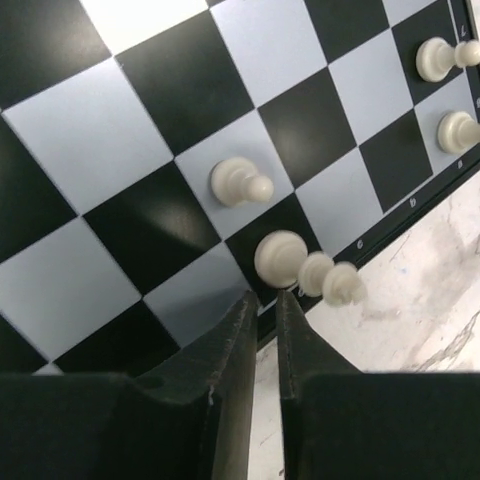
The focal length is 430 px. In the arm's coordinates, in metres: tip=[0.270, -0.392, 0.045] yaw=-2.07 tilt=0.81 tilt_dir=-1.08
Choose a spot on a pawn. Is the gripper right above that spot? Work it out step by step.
Pawn: at (241, 185)
Going straight down, the gripper lands at: (254, 292)
Offset right in the image ~ -0.010 m
Offset up in the image ~ 0.040 m
Image right, in the arm's axes = (cos(yaw), sin(yaw)) = (cos(-2.07), sin(-2.07)) = (-0.479, -0.878)
Image up, in the arm's axes = (-sin(yaw), cos(yaw)) = (0.878, -0.479)
Move = offset right * image right + offset up * image up = -0.010 * (-0.479, -0.878) + 0.040 * (0.878, -0.479) = (0.040, -0.010) m
Target = tip + move = (0.270, -0.392) + (0.040, -0.010) = (0.310, -0.402) m
Length of the move = sqrt(0.040**2 + (-0.010)**2) = 0.041 m
Lined up (within 0.02 m)? 0.041 >= 0.02, so no
